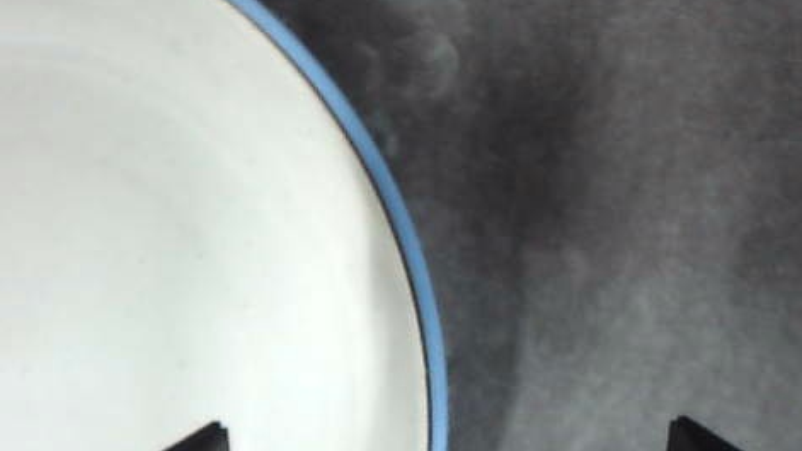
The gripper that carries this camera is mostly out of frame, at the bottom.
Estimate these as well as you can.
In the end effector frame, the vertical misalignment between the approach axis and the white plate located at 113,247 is 1.2 cm up.
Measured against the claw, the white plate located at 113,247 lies left.
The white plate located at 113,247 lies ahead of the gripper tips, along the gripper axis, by 5.8 cm.
